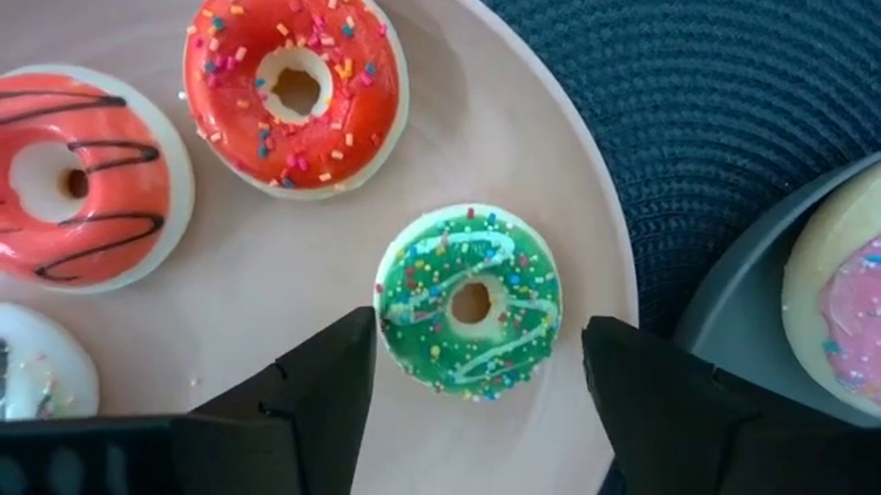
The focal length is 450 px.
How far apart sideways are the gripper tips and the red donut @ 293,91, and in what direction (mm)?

Left: 43 mm.

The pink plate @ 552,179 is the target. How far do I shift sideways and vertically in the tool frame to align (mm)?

Right: 17 mm; up: 34 mm.

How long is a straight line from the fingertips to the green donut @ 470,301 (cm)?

1.3 cm.

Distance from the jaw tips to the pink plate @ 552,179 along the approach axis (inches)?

0.6 in.

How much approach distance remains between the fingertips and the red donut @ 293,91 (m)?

0.006 m.

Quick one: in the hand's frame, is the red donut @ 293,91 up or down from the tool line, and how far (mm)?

Up: 55 mm.

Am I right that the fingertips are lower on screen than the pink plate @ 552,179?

Yes.

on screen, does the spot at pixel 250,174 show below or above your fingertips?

Above.

